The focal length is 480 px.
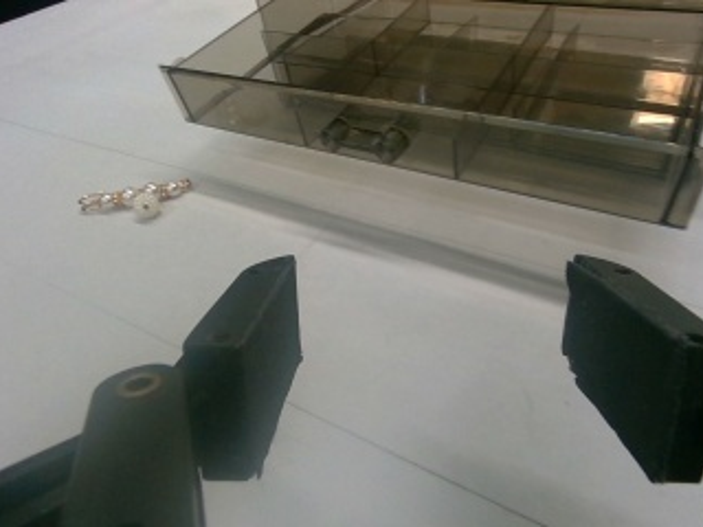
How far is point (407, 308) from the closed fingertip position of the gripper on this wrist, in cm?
6.9

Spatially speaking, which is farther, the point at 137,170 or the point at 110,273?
the point at 137,170

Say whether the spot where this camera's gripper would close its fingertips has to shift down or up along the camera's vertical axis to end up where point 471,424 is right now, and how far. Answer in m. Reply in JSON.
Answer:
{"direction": "down", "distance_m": 0.043}

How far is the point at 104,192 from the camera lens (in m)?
0.272

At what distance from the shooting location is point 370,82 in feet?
0.877

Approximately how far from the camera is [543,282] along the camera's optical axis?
0.179 metres

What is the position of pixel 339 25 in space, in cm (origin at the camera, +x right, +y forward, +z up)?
(-0.6, 26.4, 13.2)

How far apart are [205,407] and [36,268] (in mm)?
202

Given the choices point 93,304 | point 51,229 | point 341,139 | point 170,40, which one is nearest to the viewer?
point 341,139

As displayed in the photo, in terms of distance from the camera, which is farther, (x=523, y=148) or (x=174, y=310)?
(x=174, y=310)

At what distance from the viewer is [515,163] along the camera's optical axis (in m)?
0.163

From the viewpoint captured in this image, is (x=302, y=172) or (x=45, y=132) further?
(x=45, y=132)

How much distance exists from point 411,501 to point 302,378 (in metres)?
0.055

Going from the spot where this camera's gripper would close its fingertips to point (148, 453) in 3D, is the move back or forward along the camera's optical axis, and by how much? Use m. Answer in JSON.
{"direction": "back", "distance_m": 0.055}

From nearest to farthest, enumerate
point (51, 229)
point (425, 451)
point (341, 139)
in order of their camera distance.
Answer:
point (425, 451), point (341, 139), point (51, 229)

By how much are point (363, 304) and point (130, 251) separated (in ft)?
0.386

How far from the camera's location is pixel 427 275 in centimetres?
19.1

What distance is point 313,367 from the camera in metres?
0.168

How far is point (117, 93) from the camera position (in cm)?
37.5

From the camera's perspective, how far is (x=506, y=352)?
0.523 ft

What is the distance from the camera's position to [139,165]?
288 mm

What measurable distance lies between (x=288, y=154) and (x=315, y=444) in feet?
0.570

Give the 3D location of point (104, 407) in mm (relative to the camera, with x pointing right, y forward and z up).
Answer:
(-32, 65, -19)

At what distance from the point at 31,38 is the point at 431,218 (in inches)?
19.83

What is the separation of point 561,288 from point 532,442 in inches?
2.52

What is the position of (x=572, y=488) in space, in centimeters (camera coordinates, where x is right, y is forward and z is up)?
(6.0, 12.5, -6.2)

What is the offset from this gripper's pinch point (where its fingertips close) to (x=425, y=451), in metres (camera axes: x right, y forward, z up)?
(0.004, 0.028, -0.049)
